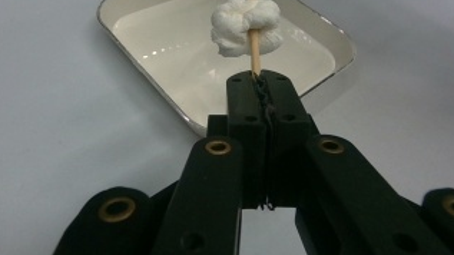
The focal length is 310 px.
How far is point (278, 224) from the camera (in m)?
0.157
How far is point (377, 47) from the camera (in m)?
0.268
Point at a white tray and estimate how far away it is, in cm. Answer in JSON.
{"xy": [153, 16], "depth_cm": 24.9}
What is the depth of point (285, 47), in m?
0.247
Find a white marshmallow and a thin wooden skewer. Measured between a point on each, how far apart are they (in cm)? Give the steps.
White marshmallow: at (242, 15), depth ≈ 13.6 cm
Thin wooden skewer: at (254, 33), depth ≈ 13.8 cm
Gap across the image ≈ 0.9 cm
Depth gap = 13.8 - 13.6 = 0.2 cm
Straight-line distance = sqrt(gap across the image^2 + depth gap^2) = sqrt(0.9^2 + 0.2^2) = 0.9 cm
